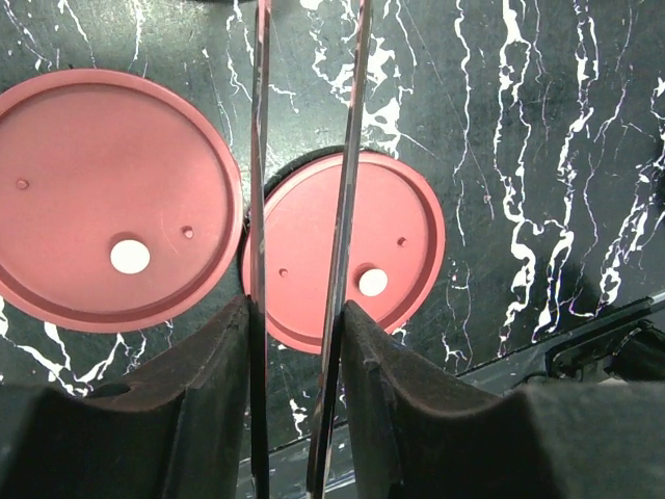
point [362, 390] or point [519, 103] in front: point [362, 390]
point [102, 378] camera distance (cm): 28.2
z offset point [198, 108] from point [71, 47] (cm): 3.3
